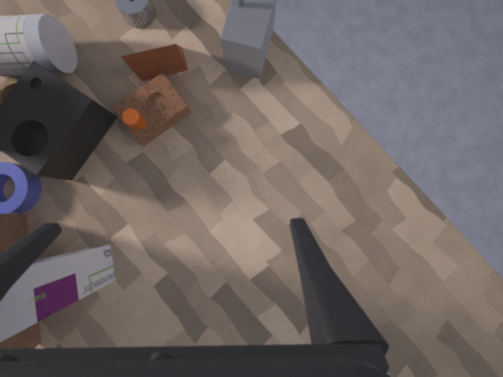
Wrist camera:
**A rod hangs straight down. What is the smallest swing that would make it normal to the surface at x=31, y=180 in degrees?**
90°.

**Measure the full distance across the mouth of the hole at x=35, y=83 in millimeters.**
13 mm.

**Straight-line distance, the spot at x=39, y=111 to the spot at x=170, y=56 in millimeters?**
145 mm.

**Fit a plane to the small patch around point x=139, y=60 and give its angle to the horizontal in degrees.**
90°.

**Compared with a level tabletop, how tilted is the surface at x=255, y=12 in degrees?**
0°.

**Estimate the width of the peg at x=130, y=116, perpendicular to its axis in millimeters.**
18 mm.

